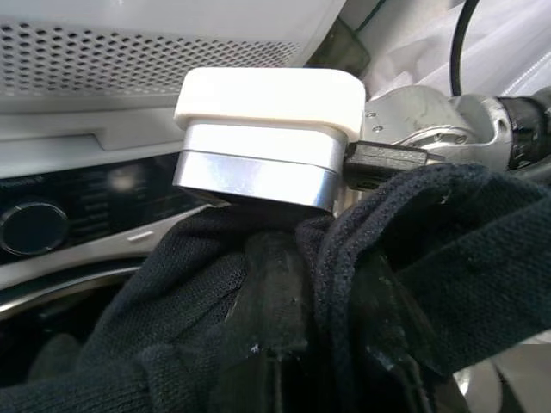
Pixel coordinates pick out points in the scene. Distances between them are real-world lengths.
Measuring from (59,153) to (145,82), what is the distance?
8.6cm

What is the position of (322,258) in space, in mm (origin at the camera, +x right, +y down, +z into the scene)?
(8, 10, 64)

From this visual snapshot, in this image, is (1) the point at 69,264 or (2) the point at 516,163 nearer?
(2) the point at 516,163

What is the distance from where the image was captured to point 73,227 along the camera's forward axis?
31.7cm

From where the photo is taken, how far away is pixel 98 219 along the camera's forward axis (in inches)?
13.04

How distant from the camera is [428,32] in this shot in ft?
1.475

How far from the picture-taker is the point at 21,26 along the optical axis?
17.1 cm

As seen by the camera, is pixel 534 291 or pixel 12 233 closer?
pixel 534 291

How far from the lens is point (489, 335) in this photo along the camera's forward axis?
0.072 meters

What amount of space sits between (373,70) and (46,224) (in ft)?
1.550

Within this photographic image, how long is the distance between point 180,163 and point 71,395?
0.056 metres

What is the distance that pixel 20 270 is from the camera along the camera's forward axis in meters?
0.304

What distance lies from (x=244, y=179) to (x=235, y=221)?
0.018 metres

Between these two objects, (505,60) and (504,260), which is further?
(505,60)

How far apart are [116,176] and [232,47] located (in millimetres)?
157

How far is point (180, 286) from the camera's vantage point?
10.3 cm

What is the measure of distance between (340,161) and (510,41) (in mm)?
403

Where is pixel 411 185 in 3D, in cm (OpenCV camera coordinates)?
(2.5, -0.4, 6.7)

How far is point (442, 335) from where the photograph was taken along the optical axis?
77mm

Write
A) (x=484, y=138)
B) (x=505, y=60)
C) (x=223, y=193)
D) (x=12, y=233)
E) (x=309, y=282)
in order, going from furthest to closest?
(x=505, y=60) → (x=12, y=233) → (x=484, y=138) → (x=223, y=193) → (x=309, y=282)

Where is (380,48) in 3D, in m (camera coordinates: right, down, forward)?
(0.149, -0.238, 0.515)

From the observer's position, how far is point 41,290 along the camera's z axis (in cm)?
33.1

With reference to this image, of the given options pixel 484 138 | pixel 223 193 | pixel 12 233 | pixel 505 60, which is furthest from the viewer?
pixel 505 60
